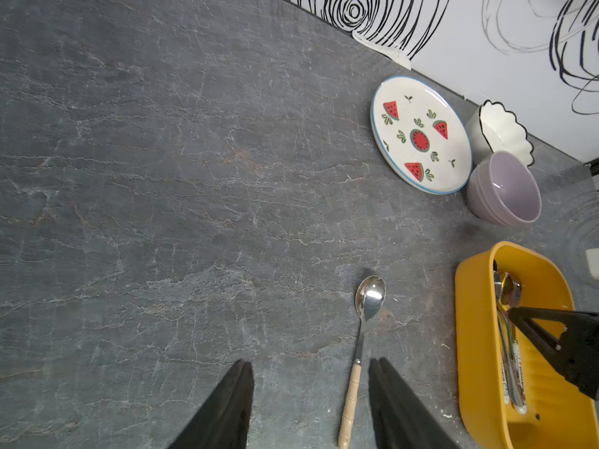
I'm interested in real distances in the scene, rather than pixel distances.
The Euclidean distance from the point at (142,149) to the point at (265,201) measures 137 millimeters.
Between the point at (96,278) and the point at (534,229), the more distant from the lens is the point at (534,229).
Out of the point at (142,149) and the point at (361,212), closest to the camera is the point at (142,149).
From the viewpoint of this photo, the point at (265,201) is 301 millimeters away.
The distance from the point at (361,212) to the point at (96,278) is 294 millimeters.
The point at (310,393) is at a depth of 255 millimeters.
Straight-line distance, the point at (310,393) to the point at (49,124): 357 millimeters.
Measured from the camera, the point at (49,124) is 253 millimeters away.
